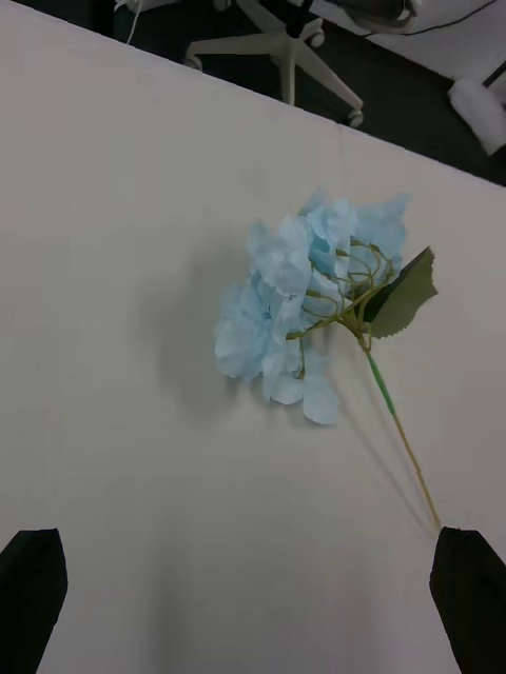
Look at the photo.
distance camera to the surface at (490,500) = 333 mm
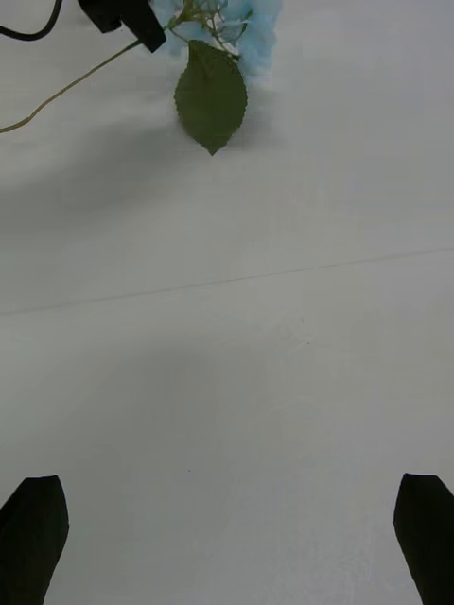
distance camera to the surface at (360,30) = 471 mm
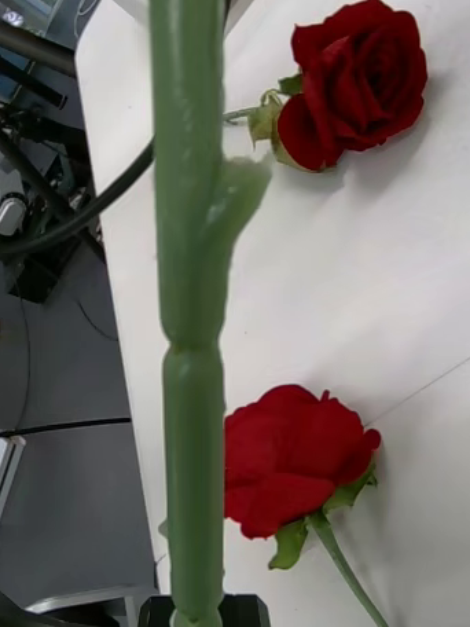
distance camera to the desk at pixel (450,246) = 297 mm
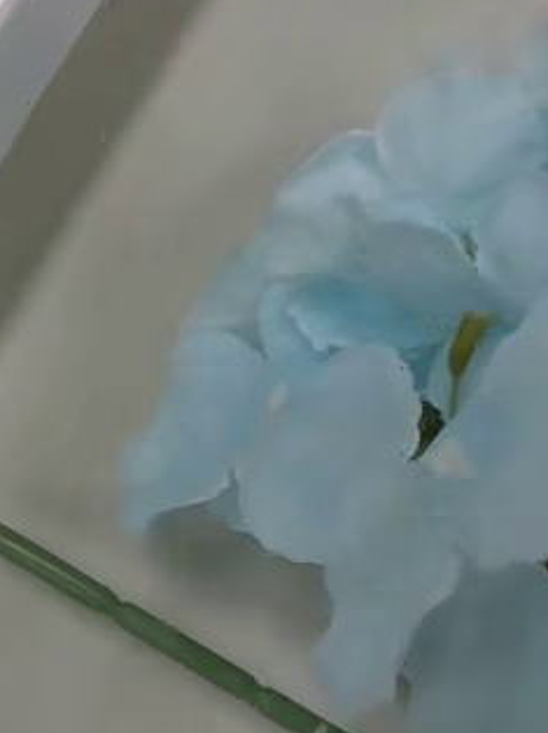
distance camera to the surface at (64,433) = 203 mm
